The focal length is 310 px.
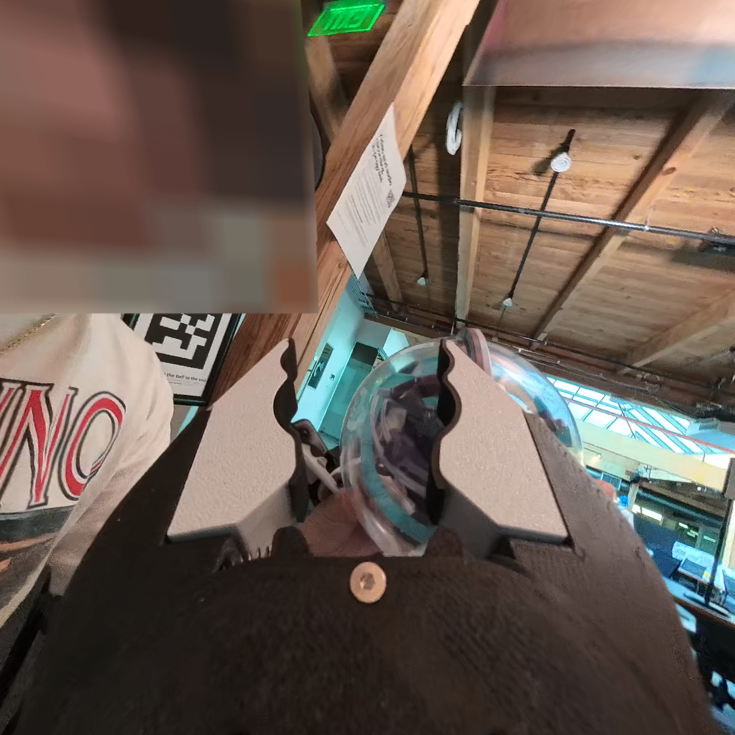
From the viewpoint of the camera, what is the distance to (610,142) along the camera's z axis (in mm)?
2170

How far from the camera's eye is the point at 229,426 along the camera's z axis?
8.4cm

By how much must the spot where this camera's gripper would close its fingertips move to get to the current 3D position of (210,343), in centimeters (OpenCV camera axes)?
(-38.5, -4.5, 60.4)

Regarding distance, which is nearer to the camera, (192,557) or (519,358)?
(192,557)

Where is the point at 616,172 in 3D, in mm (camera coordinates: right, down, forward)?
(1888, -1481, 2341)

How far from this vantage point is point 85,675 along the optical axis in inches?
1.70

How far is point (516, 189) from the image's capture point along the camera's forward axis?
9.257 ft

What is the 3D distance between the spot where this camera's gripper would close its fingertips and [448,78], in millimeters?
2951

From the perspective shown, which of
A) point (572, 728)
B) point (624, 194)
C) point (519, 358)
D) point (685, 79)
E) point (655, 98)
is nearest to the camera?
point (572, 728)

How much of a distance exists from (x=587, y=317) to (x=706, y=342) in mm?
1242

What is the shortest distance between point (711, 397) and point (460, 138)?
5.245 metres

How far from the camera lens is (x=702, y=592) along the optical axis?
12.164ft

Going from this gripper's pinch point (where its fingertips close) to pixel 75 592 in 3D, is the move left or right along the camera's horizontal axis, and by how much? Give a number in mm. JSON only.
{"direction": "left", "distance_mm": 49}

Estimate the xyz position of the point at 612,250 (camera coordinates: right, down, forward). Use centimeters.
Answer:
(211.4, -101.3, 266.3)

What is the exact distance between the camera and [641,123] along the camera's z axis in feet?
6.580

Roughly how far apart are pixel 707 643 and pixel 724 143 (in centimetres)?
345.8

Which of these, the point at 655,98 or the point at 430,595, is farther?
the point at 655,98

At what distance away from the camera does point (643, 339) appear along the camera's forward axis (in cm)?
414.0

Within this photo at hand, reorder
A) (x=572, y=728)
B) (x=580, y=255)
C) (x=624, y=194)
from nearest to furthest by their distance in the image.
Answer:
(x=572, y=728)
(x=624, y=194)
(x=580, y=255)

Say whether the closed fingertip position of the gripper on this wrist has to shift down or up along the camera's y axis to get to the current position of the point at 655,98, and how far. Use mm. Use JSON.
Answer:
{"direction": "up", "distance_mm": 1611}

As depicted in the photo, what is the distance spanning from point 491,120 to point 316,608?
3098 mm

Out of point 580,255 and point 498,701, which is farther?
point 580,255

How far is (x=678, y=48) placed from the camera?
38.97 inches

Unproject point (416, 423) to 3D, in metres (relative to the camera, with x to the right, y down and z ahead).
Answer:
(0.027, 0.031, 0.171)

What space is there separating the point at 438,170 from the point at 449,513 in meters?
3.528

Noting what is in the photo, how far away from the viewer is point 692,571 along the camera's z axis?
4135 mm

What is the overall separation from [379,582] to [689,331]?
189.50 inches
